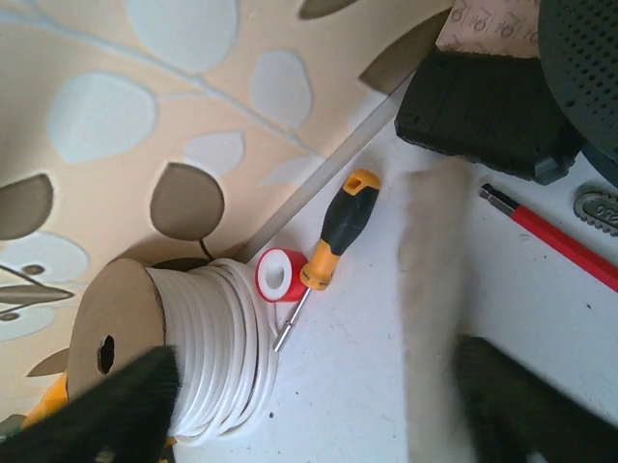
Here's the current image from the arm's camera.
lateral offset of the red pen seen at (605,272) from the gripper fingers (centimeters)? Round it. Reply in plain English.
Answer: In the left-right direction, the red pen seen at (605,272) is displaced from the claw by 15 cm to the right.
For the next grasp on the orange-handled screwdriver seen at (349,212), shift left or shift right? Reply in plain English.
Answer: The lateral correction needed for the orange-handled screwdriver seen at (349,212) is to the right.
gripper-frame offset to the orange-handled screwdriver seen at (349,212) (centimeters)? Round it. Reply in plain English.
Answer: The hand-frame displacement from the fingertips to the orange-handled screwdriver seen at (349,212) is 3 cm to the right, 5 cm down and 19 cm forward.
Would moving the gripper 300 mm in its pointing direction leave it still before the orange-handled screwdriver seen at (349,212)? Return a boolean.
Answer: False
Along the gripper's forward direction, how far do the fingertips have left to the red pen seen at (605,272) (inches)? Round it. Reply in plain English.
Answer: Measured along the approach axis, the fingertips are short of the red pen seen at (605,272) by 4 in.
